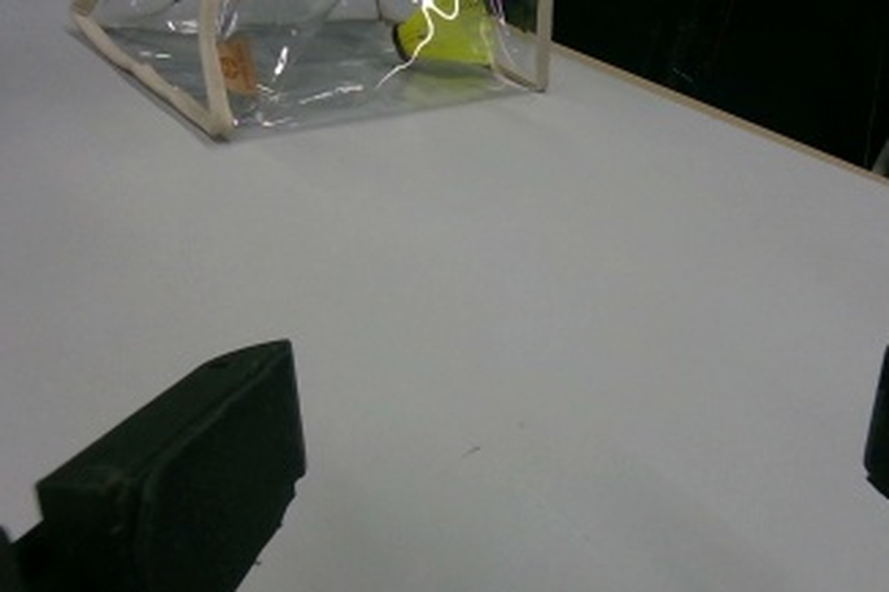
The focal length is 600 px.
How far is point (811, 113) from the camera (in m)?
1.642
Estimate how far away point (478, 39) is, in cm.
44.4
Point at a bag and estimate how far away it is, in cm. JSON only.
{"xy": [372, 61], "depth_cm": 45.1}
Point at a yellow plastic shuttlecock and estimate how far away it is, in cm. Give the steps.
Pixel: (443, 34)
Edges: (394, 32), (489, 32)
Apparent size = 489 - 394 = 95 px
True size ~ 7.1 cm
Distance = focal length * true size / apparent size = 600 * 7.1 / 95 = 44.8 cm
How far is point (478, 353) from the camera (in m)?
0.213
